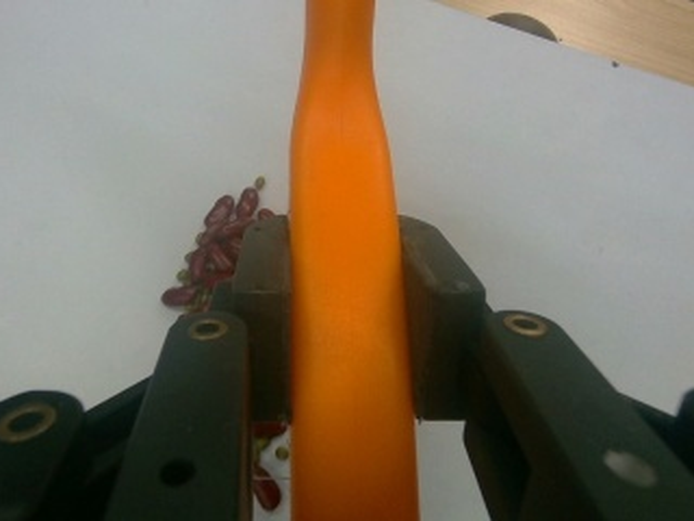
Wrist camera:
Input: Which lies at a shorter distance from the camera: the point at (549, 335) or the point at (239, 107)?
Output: the point at (549, 335)
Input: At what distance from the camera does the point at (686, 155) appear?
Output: 0.248 m
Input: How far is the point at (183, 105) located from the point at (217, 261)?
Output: 0.089 m
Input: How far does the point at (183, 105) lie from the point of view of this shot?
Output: 0.227 m
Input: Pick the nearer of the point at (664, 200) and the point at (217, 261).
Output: the point at (217, 261)
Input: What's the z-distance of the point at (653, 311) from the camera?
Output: 0.211 m
